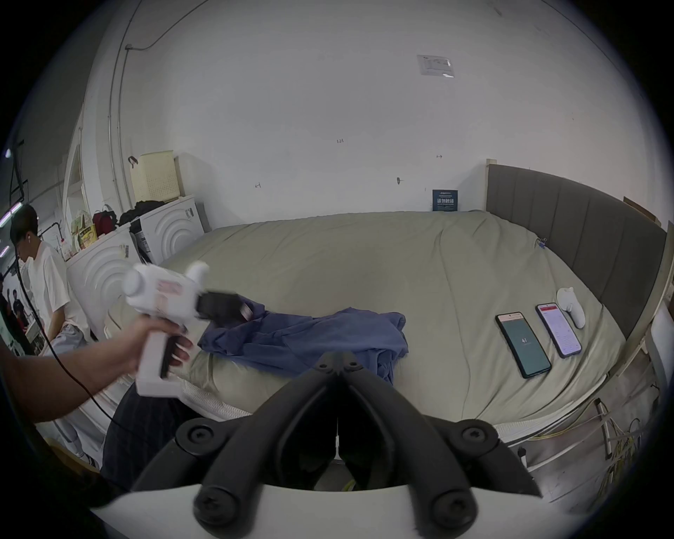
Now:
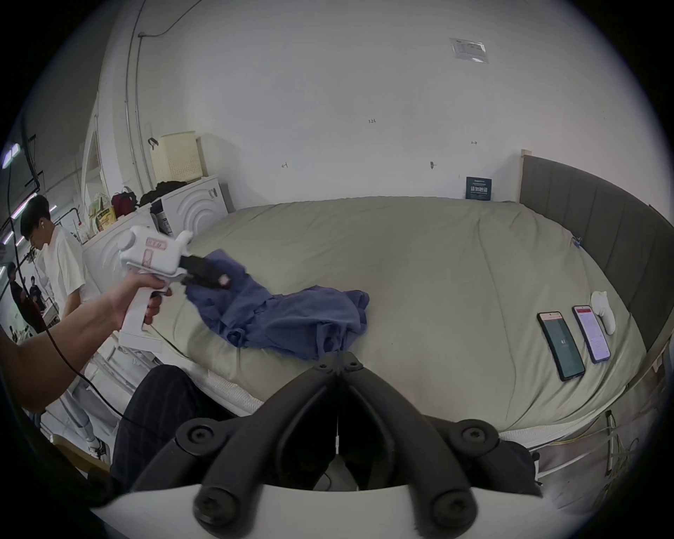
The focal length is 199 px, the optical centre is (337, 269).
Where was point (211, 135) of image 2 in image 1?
[188, 155]
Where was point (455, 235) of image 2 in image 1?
[416, 248]
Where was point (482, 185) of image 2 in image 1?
[448, 197]
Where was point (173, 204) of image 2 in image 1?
[152, 223]
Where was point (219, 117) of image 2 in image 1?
[196, 137]
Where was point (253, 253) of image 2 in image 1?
[226, 273]
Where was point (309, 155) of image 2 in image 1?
[280, 176]
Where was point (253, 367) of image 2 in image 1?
[224, 376]
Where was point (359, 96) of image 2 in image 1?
[328, 117]
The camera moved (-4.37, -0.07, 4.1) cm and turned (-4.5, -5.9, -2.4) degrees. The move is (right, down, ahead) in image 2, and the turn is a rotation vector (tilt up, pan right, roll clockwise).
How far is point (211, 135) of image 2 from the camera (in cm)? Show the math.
Same point in image 1: (188, 155)
Lens distortion: too large to triangulate
Depth by eye ≈ 125.0 cm
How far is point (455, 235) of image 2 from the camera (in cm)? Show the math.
Same point in image 1: (416, 248)
Lens distortion: too large to triangulate
Depth by eye ≈ 57.6 cm
